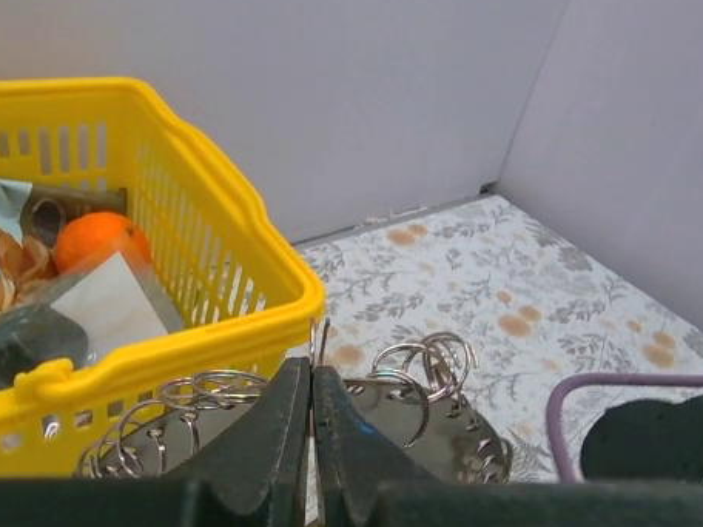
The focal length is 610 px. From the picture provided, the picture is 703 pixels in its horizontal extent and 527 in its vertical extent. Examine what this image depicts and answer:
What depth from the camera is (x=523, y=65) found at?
3.031 ft

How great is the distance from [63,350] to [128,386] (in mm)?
121

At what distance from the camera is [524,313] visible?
770 mm

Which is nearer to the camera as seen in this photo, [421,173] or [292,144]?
[292,144]

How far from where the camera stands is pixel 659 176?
857 millimetres

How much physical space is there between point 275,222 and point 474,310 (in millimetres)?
272

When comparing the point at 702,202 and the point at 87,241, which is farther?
the point at 702,202

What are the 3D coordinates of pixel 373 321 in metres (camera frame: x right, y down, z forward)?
(0.025, 0.067, 0.696)

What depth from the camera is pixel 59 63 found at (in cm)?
49.6

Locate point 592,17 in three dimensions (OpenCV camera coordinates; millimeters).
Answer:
(335, -341, 881)

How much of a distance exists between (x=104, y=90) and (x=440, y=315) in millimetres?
441

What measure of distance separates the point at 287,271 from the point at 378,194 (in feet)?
1.78

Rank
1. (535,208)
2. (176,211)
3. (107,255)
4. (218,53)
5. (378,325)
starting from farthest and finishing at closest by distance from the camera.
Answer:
1. (535,208)
2. (378,325)
3. (218,53)
4. (176,211)
5. (107,255)

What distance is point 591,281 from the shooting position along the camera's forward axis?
2.829 ft

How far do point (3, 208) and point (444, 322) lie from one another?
477mm

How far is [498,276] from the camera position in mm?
825

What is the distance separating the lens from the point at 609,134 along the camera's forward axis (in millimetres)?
899

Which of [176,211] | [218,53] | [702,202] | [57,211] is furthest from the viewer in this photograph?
[702,202]

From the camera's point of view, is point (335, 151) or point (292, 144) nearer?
point (292, 144)

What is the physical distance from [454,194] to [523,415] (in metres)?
0.46

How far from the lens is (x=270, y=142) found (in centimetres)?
68.9

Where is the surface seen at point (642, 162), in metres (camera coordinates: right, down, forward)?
(0.403, -0.139, 0.871)

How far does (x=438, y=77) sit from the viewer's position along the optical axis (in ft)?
2.67
